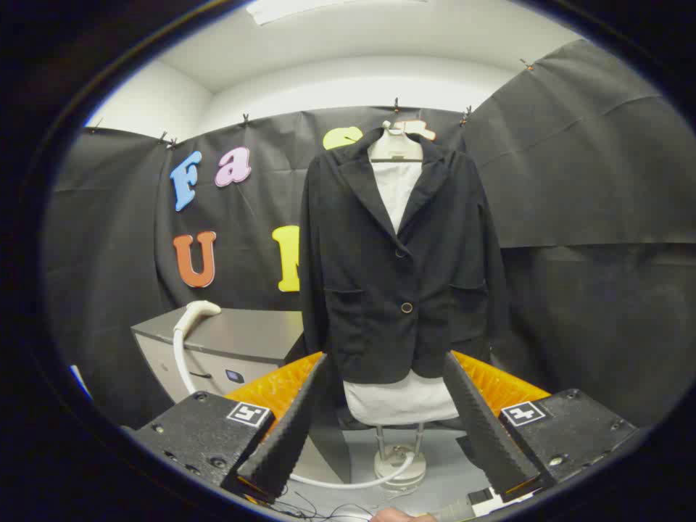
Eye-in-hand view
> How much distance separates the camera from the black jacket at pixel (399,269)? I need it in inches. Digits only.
17.8
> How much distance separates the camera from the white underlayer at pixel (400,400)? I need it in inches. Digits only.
17.6
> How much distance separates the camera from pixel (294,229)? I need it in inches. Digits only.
37.8
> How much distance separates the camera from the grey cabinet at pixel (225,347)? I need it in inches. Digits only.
16.4
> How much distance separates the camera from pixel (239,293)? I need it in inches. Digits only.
39.5
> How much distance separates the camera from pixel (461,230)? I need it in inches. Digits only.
17.6
